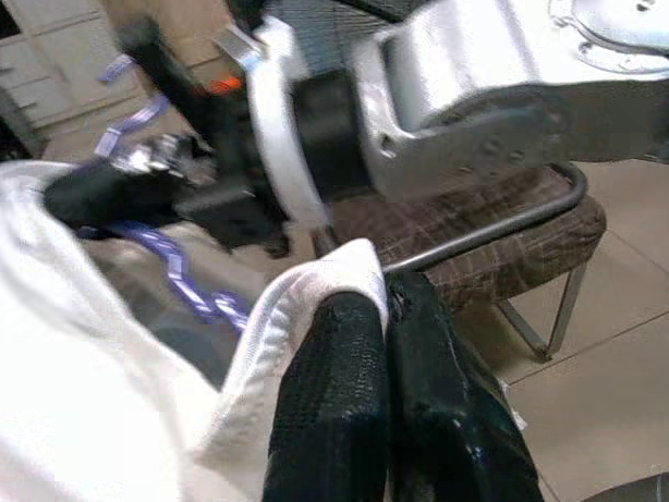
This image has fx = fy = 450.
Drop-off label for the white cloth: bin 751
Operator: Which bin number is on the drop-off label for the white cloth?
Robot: Bin 751
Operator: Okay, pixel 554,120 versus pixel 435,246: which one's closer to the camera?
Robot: Pixel 554,120.
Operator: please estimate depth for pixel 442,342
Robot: Approximately 6.9 centimetres.
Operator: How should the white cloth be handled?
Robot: Grip it gently but firmly by its edge so it doesn't slip or get pulled out of shape.
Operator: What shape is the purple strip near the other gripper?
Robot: It is long, thin and wavy.
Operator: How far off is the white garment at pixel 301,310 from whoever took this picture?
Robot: Approximately 8.8 centimetres.
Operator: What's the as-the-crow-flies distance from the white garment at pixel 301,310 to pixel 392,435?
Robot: Approximately 3.3 centimetres.
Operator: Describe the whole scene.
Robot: A black gripper in the foreground holds the edge of a white cloth, while a second robot arm with a silver and black body reaches in from the upper right. A brown cushioned chair with a metal frame stands on a tiled floor behind them, and pale cabinets are at the upper left.
